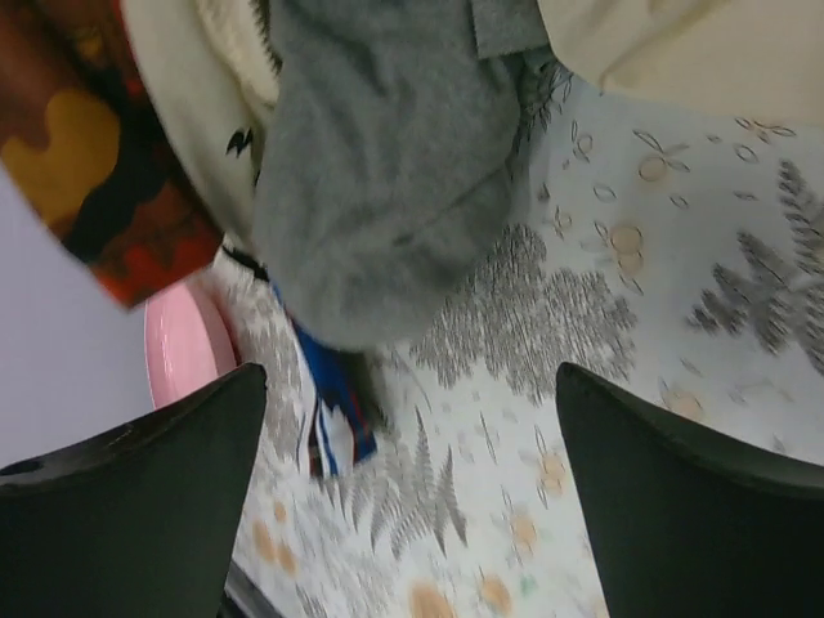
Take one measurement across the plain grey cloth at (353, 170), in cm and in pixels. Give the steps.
Physical size ≈ 10.1 cm
Edge pixels: (263, 164), (509, 182)
Size in the image = √((509 − 263)² + (182 − 164)²) = 247 px
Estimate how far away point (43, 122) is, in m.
0.193
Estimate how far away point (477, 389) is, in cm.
23.1
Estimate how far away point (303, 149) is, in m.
0.195
